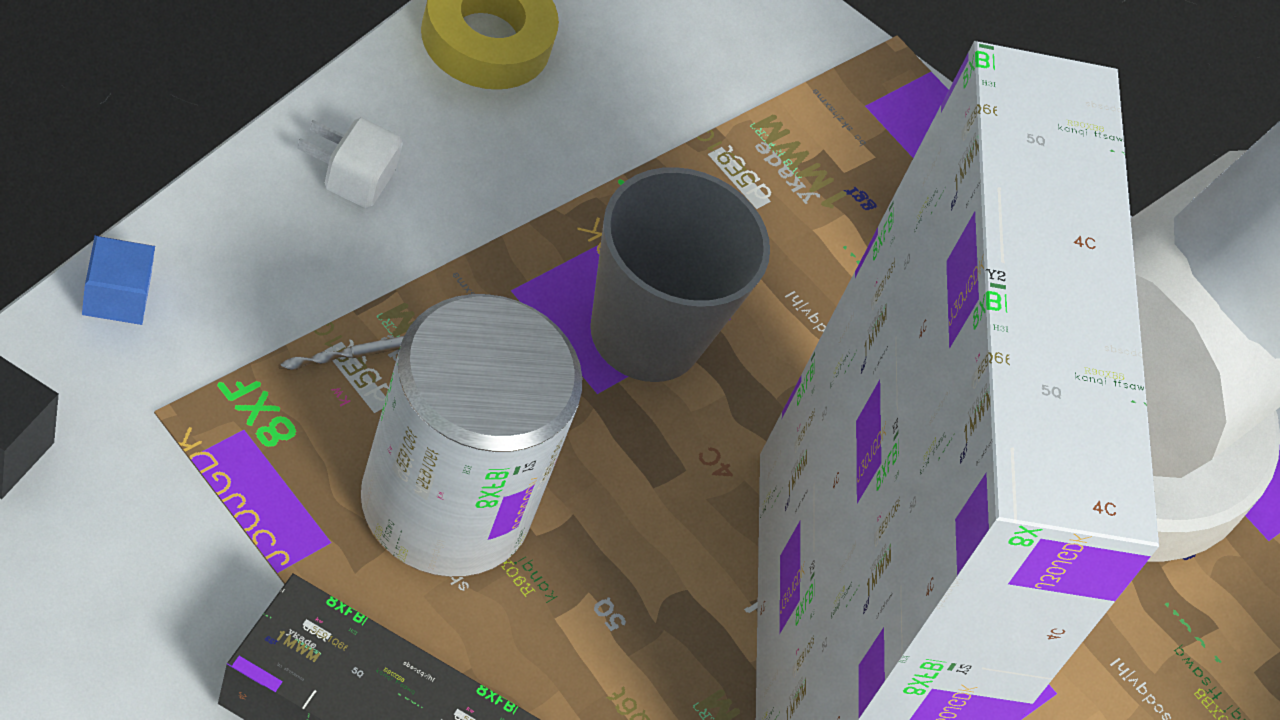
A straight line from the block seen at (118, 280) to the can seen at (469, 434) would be 7.8 inches long.
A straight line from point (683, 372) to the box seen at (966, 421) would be 12.7 inches long.
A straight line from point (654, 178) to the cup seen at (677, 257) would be 2.1 inches long.
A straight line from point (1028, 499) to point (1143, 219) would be 12.6 inches long.
